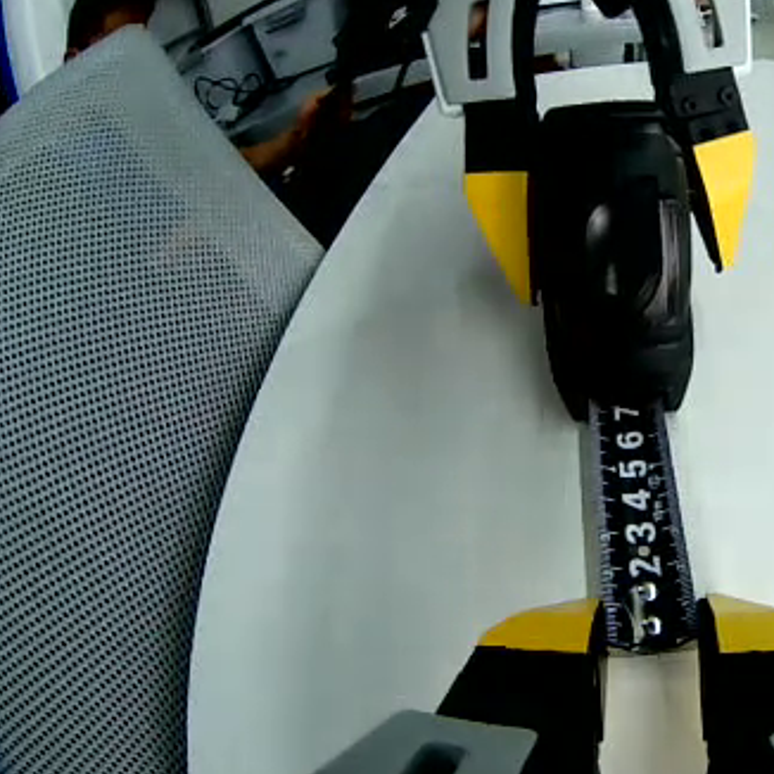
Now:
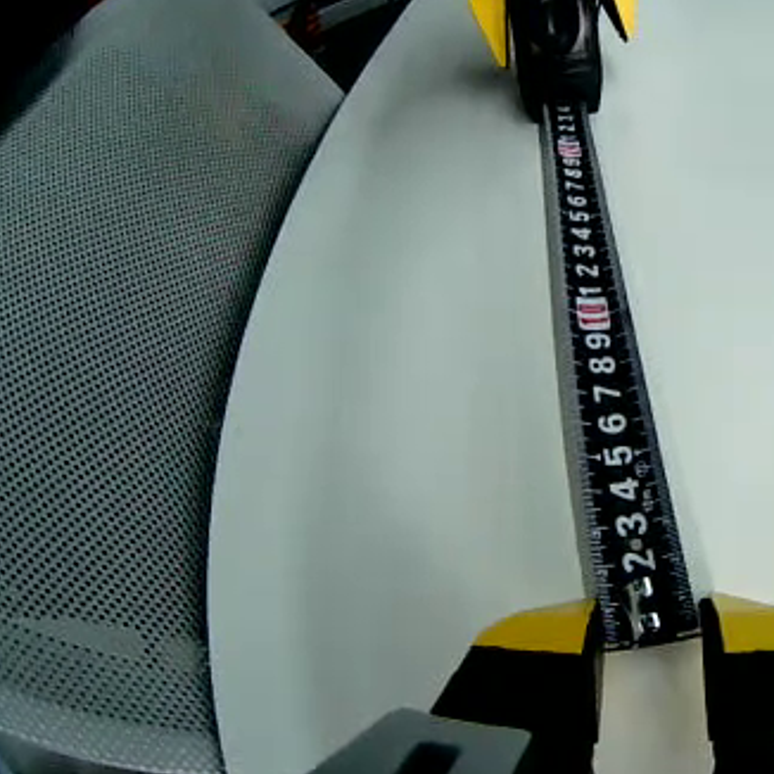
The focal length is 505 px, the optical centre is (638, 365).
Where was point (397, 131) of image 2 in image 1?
[371, 366]
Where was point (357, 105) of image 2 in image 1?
[331, 282]
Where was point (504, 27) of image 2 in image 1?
[527, 243]
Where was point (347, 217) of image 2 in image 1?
[296, 534]
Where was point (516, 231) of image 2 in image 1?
hidden
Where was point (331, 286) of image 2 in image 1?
[281, 664]
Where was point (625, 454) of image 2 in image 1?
moved
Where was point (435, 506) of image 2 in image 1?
out of view
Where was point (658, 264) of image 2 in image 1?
hidden
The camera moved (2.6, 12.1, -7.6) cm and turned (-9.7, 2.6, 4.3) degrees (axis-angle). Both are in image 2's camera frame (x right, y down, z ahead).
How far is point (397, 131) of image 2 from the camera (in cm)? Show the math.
Same point in image 1: (371, 366)
Lens distortion: too large to triangulate
Depth ≈ 26.0 cm
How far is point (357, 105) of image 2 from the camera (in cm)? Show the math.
Same point in image 1: (331, 282)
Lens distortion: too large to triangulate
Depth ≈ 29.1 cm
